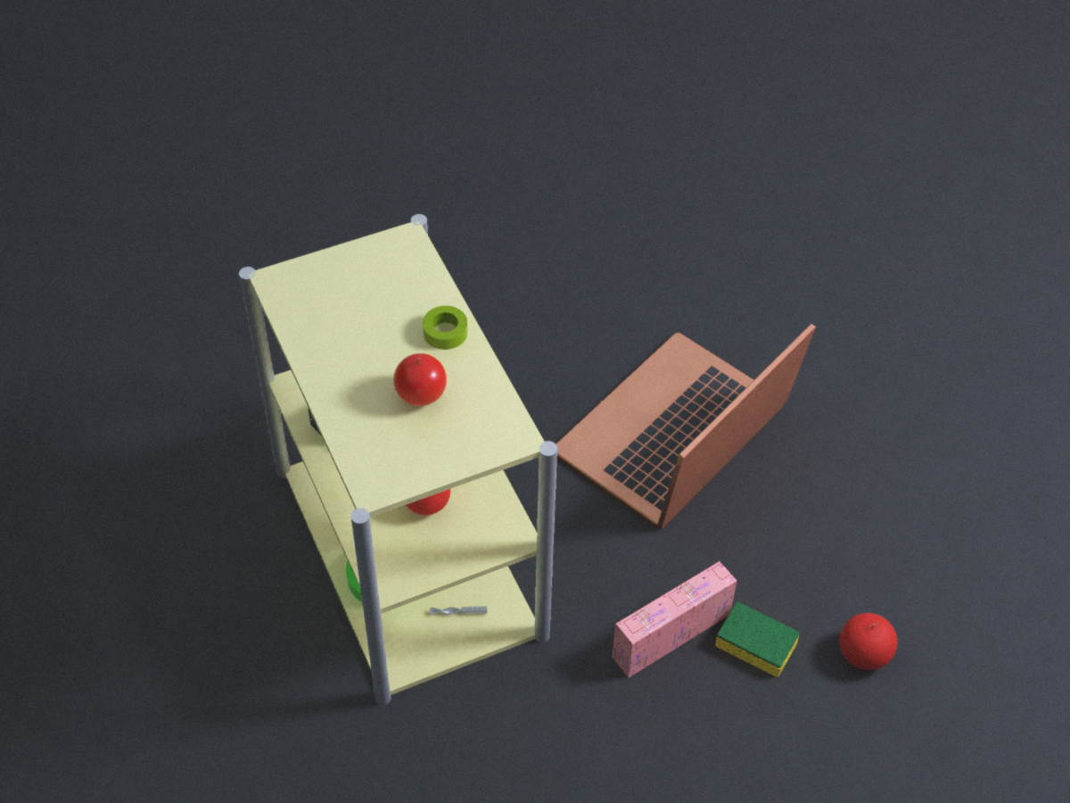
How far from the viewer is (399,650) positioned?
2.205 metres

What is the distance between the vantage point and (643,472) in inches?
94.13

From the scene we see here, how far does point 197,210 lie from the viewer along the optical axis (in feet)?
8.942

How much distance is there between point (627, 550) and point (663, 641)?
0.595ft

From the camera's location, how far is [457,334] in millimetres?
1977

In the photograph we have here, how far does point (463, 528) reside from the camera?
6.813 ft

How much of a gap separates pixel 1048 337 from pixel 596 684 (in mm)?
952

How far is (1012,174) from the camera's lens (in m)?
2.804

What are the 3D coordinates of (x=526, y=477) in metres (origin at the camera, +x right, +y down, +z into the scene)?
(-0.012, 0.112, 2.397)

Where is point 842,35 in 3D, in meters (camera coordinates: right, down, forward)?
(0.567, -0.676, 3.026)

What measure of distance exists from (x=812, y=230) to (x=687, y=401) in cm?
43.8

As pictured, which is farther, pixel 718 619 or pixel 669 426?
pixel 669 426

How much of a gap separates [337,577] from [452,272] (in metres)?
0.602

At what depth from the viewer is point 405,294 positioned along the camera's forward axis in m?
2.040

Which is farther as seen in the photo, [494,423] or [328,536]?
[328,536]

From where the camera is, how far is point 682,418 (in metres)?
2.453

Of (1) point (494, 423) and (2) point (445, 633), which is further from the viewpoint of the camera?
(2) point (445, 633)

